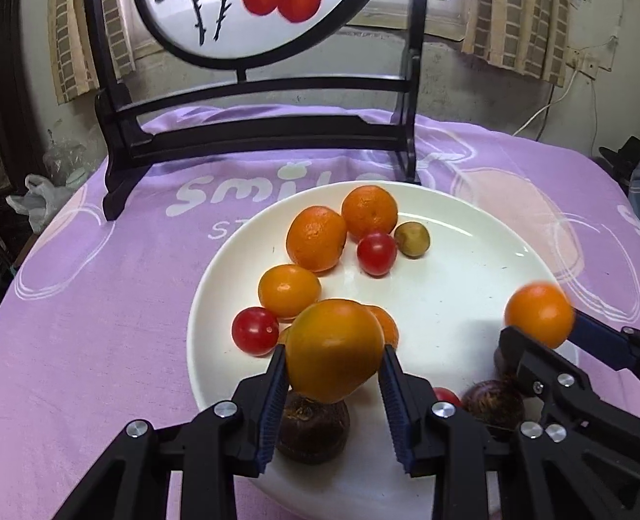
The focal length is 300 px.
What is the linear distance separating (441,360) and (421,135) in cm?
31.9

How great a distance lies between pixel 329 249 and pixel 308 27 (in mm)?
192

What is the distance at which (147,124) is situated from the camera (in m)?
0.417

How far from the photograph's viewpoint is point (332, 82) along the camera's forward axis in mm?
258

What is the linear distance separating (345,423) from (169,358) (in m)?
0.125

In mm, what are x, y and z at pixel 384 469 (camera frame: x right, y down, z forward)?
(33, 109, 126)

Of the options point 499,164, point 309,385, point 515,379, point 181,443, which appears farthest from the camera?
point 499,164

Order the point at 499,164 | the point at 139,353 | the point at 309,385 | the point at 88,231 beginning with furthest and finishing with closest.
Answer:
1. the point at 499,164
2. the point at 88,231
3. the point at 139,353
4. the point at 309,385

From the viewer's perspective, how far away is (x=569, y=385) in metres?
0.069

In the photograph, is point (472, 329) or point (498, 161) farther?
point (498, 161)

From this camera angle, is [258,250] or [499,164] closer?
[258,250]

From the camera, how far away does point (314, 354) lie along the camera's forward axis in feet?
0.316

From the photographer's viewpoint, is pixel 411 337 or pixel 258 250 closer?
pixel 411 337

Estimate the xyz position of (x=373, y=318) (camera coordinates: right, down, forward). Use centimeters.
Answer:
(2.0, 2.1, 10.7)

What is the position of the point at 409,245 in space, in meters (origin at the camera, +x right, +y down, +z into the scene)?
(0.067, -0.011, 0.218)

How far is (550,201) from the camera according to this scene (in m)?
0.273

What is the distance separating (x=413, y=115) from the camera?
0.266 meters

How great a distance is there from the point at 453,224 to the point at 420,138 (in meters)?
0.190

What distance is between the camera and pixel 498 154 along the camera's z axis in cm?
33.5

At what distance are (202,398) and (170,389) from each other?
5.2 centimetres

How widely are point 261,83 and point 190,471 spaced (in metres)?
0.308

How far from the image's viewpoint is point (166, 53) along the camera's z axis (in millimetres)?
696

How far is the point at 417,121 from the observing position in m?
0.395
